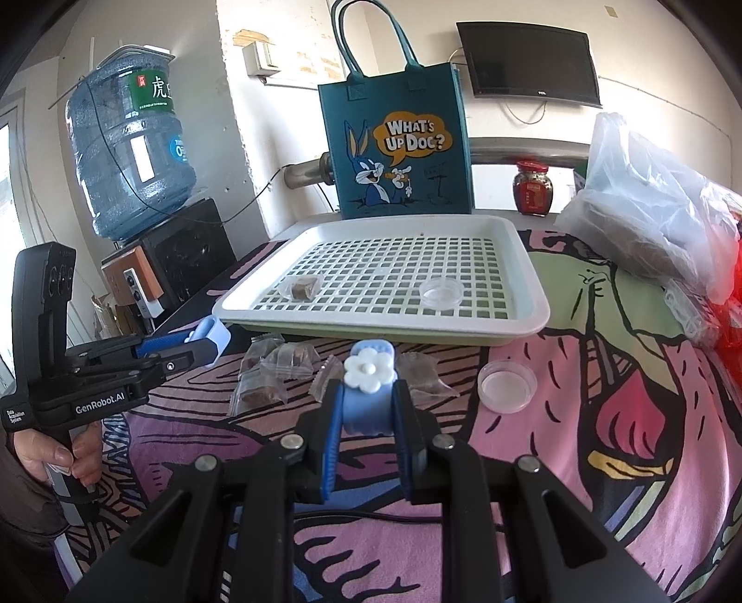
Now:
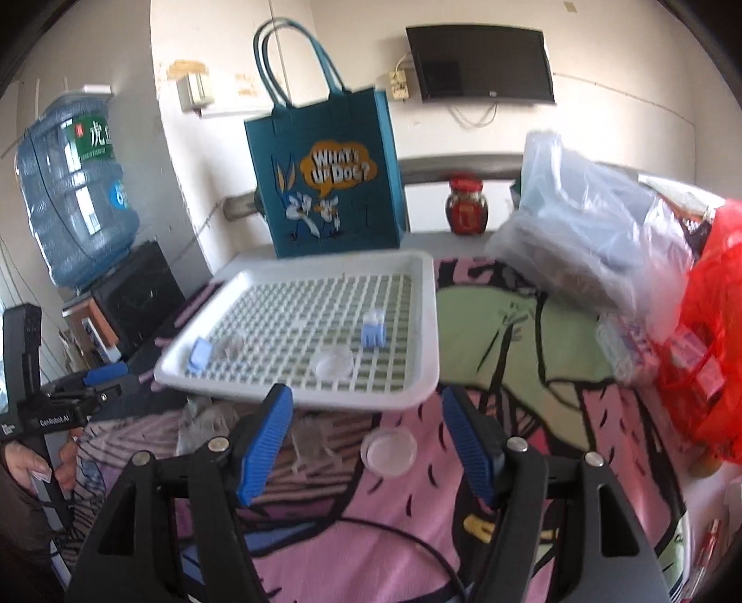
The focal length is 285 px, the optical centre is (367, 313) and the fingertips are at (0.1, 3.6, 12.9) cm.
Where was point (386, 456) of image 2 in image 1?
[501, 391]
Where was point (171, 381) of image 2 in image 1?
[237, 316]
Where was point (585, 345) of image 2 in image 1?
[657, 308]
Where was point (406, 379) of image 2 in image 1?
[511, 317]
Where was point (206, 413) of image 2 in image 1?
[282, 347]
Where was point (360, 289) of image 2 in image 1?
[442, 245]
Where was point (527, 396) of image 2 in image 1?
[619, 343]
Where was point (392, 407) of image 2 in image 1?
[509, 334]
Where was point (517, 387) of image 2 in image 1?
[608, 335]
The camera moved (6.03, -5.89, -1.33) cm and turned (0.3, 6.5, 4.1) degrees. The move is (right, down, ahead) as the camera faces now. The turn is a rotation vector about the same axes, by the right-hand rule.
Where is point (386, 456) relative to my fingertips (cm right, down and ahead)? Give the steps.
In image 1: (501, 391)
Lens distortion: too large to triangulate
Estimated depth ≈ 19.6 cm
Right of the camera ≈ 1.4 cm
Down from the camera ≈ 10.8 cm
From the fingertips = (right, down, depth) - fingertips = (1.4, 10.8, 19.6) - (0.1, 3.6, 12.9) = (1.3, 7.2, 6.7) cm
Between the fingers? no
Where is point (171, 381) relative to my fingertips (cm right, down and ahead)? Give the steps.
In image 1: (237, 316)
Lens distortion: too large to triangulate
Estimated depth ≈ 24.8 cm
Right of the camera ≈ -21.2 cm
Down from the camera ≈ 7.4 cm
From the fingertips = (right, down, depth) - fingertips = (-21.2, 7.4, 24.8) - (0.1, 3.6, 12.9) = (-21.3, 3.8, 11.9) cm
Between the fingers? no
